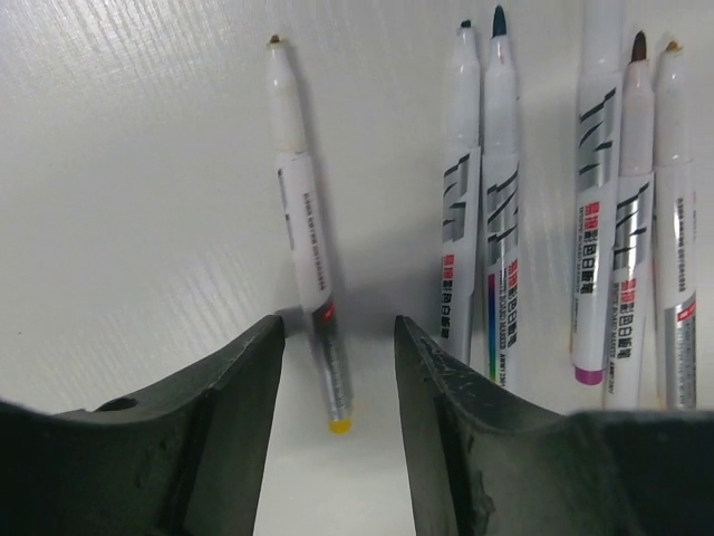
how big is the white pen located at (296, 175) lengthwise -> 13.1 centimetres
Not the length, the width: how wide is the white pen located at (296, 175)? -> 1.0 centimetres
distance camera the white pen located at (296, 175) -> 12.6 centimetres
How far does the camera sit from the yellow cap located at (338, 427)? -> 16.1 centimetres
